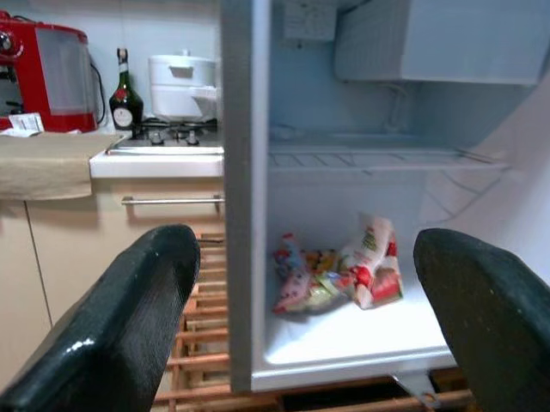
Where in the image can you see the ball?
No ball in this image.
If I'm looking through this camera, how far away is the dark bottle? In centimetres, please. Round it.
104cm.
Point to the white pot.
x=182, y=84
